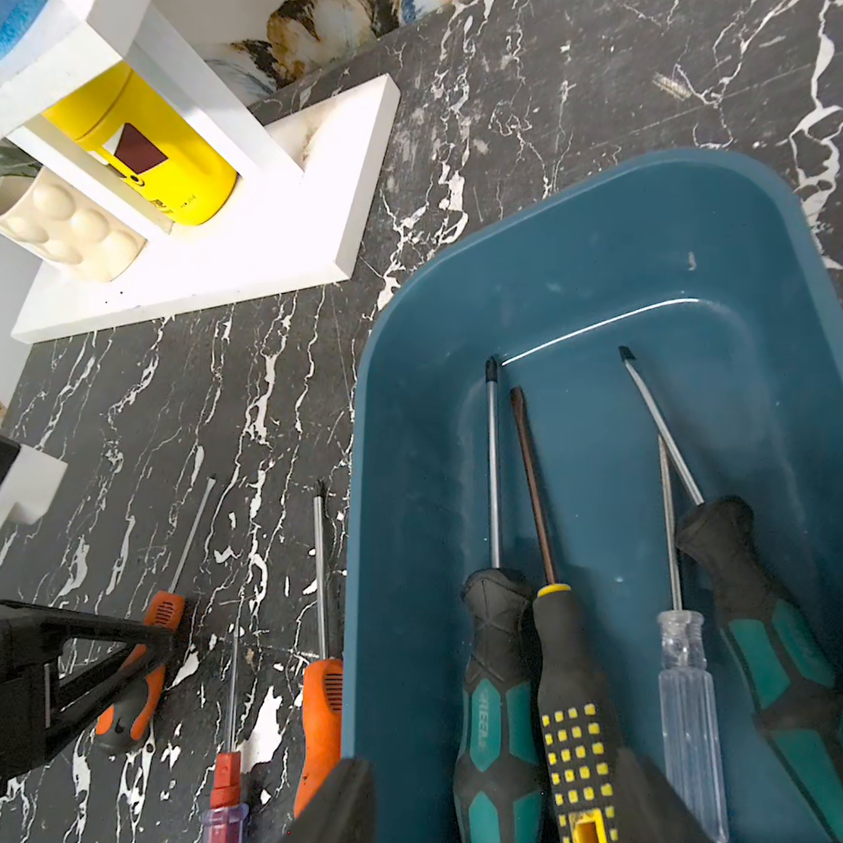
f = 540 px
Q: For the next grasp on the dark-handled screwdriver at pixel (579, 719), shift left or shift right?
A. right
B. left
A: A
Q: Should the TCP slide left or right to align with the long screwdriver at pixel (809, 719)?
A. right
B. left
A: A
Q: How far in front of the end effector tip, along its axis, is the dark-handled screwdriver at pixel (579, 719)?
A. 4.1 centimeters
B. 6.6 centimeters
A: B
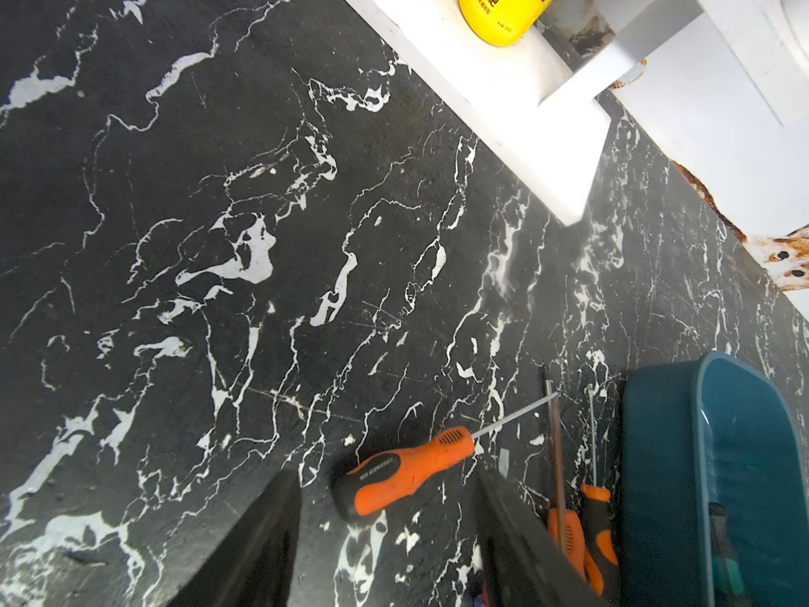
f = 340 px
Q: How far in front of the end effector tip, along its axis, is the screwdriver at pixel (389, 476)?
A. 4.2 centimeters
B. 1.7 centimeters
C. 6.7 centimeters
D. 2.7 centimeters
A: C
